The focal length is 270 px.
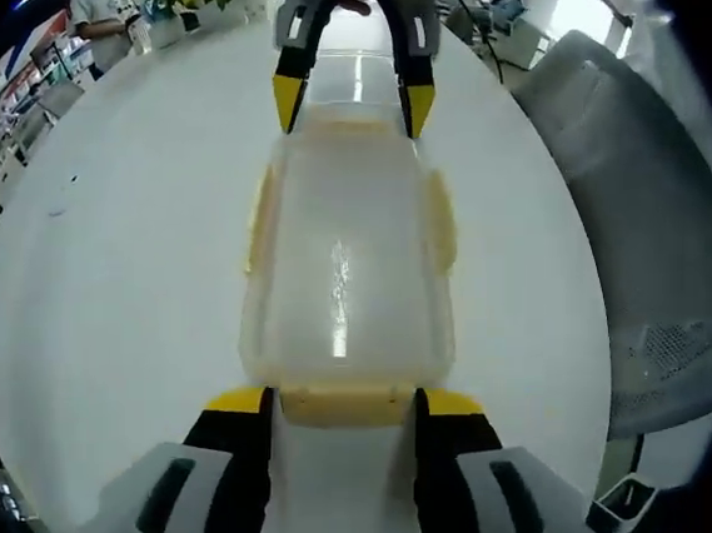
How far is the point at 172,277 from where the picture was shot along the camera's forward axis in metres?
0.144

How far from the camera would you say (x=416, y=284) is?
0.447 feet

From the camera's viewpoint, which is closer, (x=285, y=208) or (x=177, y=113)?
(x=285, y=208)

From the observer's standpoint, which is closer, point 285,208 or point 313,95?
point 285,208

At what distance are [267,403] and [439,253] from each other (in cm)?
11.9

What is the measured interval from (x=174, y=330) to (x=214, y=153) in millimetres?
151

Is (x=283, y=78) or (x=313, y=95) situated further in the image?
(x=313, y=95)

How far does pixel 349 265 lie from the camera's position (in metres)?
0.137

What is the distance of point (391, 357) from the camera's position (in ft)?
0.391

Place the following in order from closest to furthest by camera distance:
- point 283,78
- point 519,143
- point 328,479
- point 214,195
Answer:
1. point 328,479
2. point 283,78
3. point 214,195
4. point 519,143

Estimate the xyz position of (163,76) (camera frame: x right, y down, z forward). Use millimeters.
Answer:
(-350, -351, 291)

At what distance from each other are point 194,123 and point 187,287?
190mm

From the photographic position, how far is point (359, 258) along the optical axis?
0.139m

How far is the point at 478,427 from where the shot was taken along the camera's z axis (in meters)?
0.073

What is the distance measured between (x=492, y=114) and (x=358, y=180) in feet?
0.686

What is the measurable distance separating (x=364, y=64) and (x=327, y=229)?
0.270 metres

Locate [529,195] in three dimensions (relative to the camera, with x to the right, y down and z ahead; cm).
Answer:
(15.0, -6.0, 18.6)

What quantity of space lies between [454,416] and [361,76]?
0.324 meters

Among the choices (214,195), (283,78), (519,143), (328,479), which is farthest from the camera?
(519,143)

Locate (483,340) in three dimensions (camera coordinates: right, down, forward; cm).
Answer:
(7.5, 4.3, 13.8)

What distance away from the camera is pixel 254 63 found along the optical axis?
0.900 ft

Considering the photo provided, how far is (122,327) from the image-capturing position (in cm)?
12.7

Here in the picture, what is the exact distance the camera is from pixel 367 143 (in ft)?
0.602
